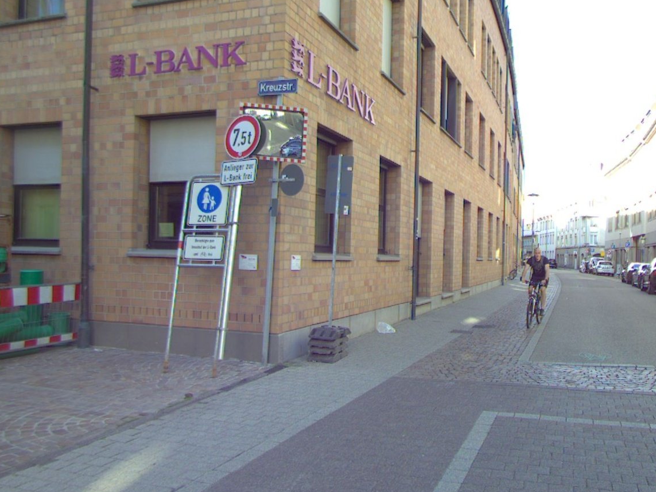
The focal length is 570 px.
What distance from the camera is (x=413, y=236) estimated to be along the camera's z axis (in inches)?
627

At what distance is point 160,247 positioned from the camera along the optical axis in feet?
29.3

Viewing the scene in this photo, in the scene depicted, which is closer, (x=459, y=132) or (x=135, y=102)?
(x=135, y=102)

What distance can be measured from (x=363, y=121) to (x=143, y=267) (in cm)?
497

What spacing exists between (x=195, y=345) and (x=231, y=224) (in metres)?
1.76

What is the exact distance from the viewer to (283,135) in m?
7.80

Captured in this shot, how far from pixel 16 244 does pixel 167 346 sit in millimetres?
3555

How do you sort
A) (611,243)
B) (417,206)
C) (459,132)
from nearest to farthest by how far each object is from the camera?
(417,206), (459,132), (611,243)

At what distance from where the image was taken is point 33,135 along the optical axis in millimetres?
10461

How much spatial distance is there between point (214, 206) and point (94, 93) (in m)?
3.42

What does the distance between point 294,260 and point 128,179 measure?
2.92 m

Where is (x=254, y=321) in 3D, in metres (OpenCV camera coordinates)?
(-1.03, 1.03, 8.21)

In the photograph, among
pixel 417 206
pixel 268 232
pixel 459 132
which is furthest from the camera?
pixel 459 132

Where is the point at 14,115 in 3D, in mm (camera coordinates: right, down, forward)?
(-5286, -2124, 10220)

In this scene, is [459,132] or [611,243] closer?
[459,132]

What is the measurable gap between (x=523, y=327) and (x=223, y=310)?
679 cm

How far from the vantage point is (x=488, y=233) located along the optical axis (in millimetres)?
26854

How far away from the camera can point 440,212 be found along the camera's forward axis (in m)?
18.3

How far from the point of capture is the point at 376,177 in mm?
13399

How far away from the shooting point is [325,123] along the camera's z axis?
9537mm

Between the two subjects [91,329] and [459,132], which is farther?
[459,132]

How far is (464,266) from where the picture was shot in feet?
70.1

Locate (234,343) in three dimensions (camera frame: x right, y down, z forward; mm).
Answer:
(-1311, 1344, 8253)
